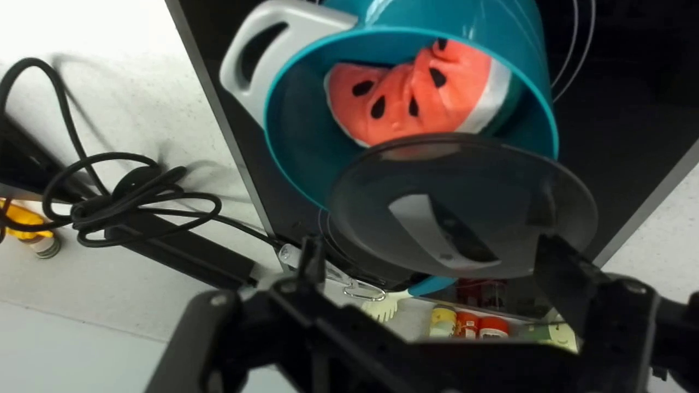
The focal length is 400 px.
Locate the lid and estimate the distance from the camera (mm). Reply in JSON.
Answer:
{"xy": [464, 212], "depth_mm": 153}

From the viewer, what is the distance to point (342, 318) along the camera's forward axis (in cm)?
9.5

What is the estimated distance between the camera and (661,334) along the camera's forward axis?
0.11 m

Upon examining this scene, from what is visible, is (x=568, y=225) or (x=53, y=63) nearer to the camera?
(x=568, y=225)

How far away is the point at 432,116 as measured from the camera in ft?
0.57

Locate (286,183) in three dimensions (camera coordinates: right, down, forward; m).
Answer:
(-0.055, -0.012, 0.341)

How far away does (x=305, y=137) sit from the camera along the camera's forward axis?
0.19 metres

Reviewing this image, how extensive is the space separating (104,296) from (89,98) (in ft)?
1.13

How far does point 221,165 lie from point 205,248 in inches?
6.97

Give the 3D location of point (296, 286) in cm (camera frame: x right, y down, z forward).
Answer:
(-1.6, 2.6, 11.7)

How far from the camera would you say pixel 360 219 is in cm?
16.9

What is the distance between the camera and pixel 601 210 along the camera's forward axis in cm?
27.8

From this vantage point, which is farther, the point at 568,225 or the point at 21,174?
the point at 21,174

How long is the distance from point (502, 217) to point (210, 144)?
24.8 cm

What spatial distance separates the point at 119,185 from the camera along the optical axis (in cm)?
35.6

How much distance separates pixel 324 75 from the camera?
8.19 inches

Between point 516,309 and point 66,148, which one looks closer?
point 66,148

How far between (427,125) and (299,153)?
0.198 feet
